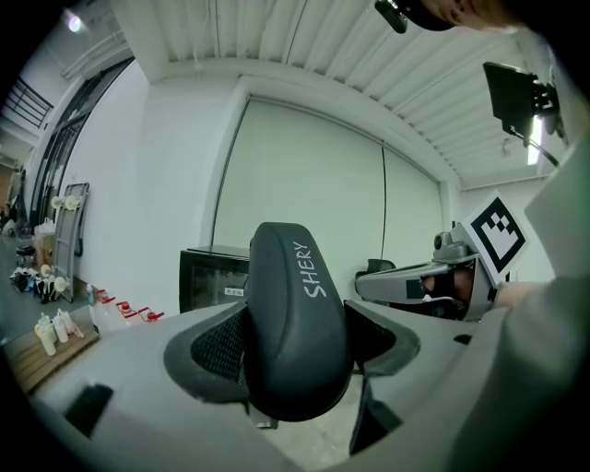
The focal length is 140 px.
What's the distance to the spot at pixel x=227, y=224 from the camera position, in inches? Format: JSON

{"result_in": 42.6}

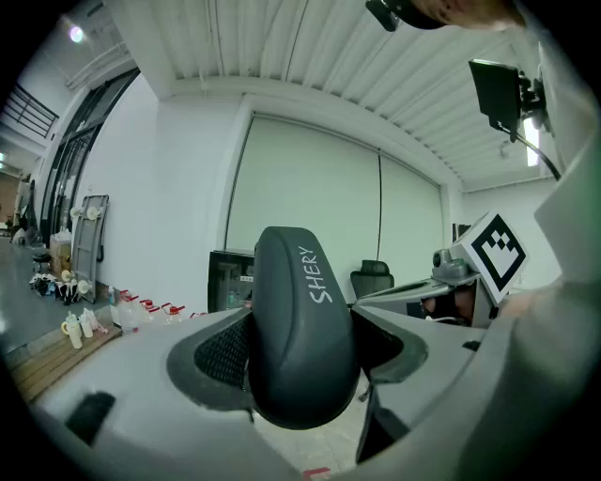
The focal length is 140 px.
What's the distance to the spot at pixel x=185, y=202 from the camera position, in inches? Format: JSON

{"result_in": 39.6}

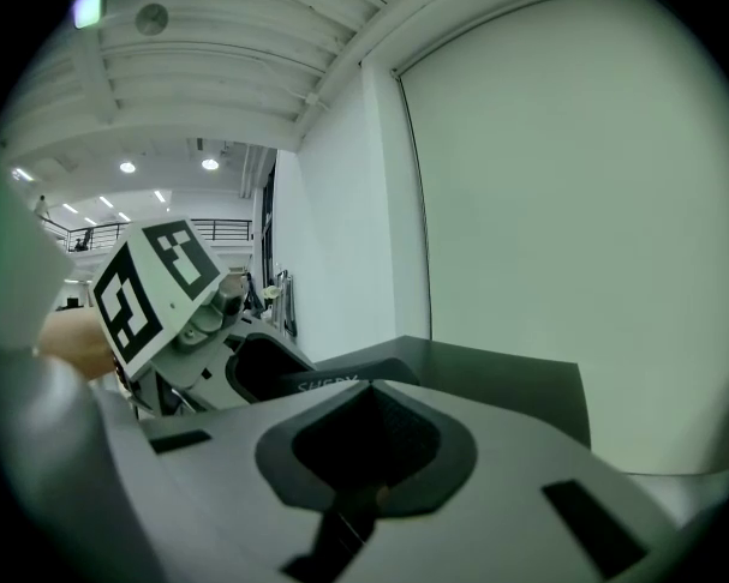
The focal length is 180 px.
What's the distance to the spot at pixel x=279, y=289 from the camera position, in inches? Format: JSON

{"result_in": 68.5}

